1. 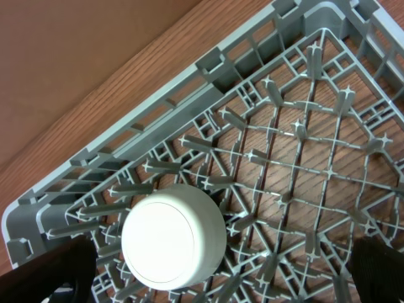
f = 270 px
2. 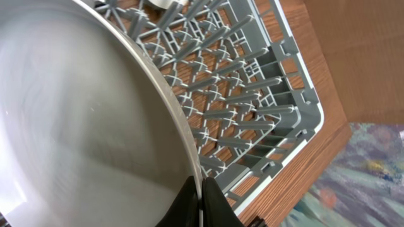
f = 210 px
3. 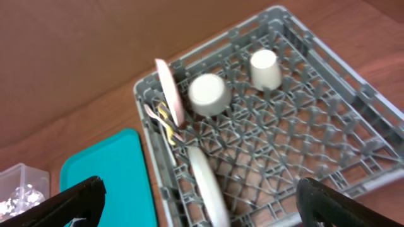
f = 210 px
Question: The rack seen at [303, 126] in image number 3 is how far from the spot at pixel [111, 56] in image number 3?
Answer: 61.5 cm

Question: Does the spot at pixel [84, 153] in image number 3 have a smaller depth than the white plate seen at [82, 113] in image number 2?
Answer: nope

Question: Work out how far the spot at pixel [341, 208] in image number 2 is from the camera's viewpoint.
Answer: 74.8 cm

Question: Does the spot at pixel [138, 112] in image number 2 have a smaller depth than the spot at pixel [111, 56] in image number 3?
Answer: yep

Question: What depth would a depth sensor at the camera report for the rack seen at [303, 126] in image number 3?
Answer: 49.3 cm

